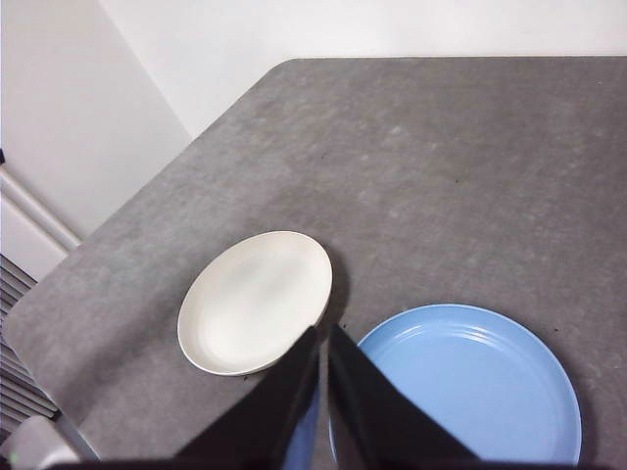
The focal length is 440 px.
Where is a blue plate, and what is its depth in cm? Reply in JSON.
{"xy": [464, 362], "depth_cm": 40.6}
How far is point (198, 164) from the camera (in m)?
0.833
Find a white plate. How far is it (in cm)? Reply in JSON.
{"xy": [258, 296], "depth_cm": 55.3}
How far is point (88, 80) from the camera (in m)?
1.286
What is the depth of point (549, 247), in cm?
45.9
